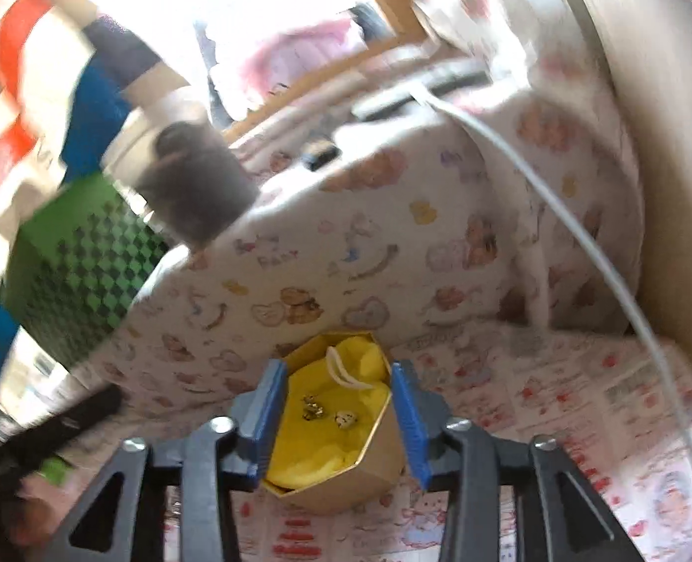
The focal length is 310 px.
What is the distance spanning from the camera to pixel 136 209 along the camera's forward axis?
0.904 feet

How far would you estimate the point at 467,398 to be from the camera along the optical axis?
0.174 metres

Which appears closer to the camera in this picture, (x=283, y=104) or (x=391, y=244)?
(x=391, y=244)

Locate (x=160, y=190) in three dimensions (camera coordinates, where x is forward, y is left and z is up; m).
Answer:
(0.178, 0.130, 0.064)

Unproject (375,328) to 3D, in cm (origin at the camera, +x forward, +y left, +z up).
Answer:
(22.9, -2.2, -3.6)

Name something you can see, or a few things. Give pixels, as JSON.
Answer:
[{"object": "printed pink-and-white bedsheet", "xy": [590, 430]}]

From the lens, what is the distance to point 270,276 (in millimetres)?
194

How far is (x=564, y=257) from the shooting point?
0.616 ft

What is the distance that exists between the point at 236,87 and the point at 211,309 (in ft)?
0.883

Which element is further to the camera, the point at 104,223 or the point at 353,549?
the point at 104,223

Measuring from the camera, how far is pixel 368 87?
0.222m

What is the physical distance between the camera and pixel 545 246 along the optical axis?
179 mm

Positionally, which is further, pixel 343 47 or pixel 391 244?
pixel 343 47

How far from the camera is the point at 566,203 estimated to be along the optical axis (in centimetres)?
16.1

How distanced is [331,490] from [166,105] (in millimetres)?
250

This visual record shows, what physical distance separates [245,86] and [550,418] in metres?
0.430

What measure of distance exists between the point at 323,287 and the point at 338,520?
154 millimetres

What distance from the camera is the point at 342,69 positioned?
0.248 m
